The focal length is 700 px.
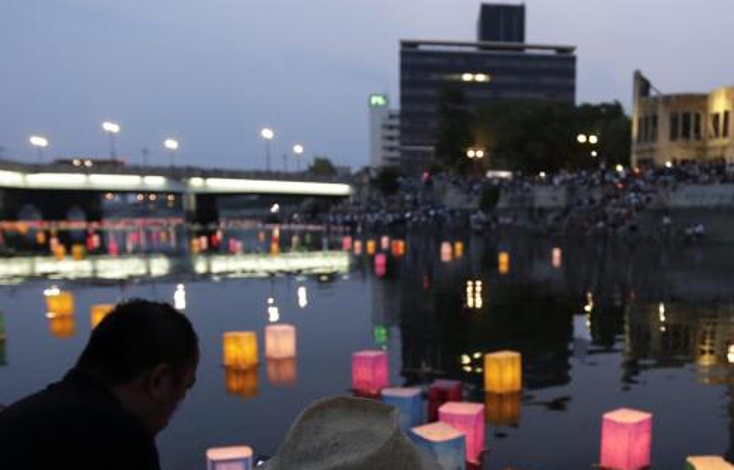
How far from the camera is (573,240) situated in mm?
38965

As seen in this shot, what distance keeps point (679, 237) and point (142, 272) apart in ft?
91.0

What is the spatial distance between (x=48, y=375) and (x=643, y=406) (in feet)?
27.8

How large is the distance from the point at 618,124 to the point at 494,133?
1356 cm

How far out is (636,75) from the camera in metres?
61.0

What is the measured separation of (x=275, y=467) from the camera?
5.01ft

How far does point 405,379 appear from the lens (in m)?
10.1

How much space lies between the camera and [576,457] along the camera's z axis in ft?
22.4

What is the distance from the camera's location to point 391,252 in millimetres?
34499

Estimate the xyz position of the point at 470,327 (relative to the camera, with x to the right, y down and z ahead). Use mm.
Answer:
(2107, 1869, 13914)

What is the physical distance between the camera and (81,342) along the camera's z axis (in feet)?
42.6

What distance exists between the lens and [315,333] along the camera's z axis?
13718 millimetres

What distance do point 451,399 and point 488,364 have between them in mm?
1545

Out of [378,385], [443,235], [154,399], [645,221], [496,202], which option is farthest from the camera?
[496,202]

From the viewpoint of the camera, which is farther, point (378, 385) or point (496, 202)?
point (496, 202)

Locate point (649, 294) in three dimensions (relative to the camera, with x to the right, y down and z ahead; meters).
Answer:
(7.40, 1.55, 17.77)

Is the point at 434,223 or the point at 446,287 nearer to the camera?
the point at 446,287

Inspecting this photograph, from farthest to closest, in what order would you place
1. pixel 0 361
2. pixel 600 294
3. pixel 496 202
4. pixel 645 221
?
pixel 496 202 > pixel 645 221 > pixel 600 294 > pixel 0 361

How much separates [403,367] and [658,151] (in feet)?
172

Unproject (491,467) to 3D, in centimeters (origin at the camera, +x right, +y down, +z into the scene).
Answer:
(123, 229, 667)

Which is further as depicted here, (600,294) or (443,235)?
(443,235)

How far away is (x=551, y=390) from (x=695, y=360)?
3083 mm

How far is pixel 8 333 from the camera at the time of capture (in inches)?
548
